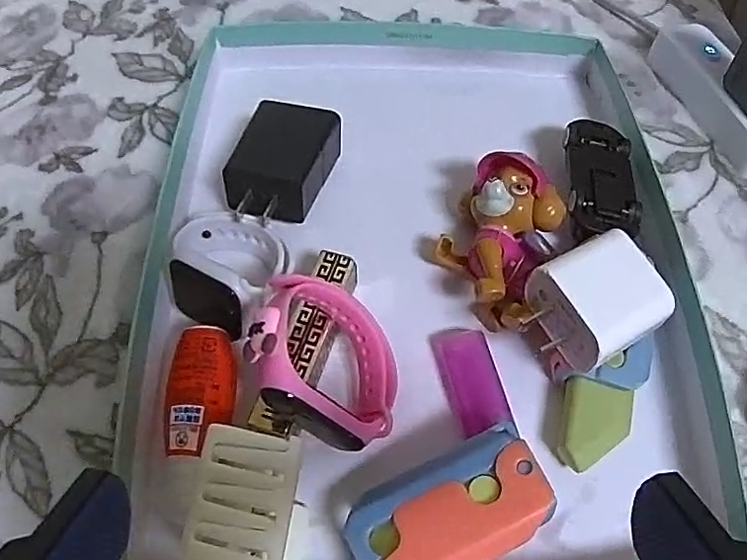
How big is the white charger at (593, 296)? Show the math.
Physical span ≈ 4.2 cm
Endpoints: (566, 252), (626, 348)
Apparent span = √((626 − 566)² + (348 − 252)²) = 113 px
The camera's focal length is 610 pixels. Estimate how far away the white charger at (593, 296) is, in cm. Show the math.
Distance = focal length × physical span ÷ apparent span = 610 × 4.2 ÷ 113 = 22.7 cm
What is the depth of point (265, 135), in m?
0.27
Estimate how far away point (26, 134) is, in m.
0.32
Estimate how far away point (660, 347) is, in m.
0.26
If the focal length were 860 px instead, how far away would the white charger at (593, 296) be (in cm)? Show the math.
Distance = focal length × physical span ÷ apparent span = 860 × 4.2 ÷ 113 = 32.0 cm
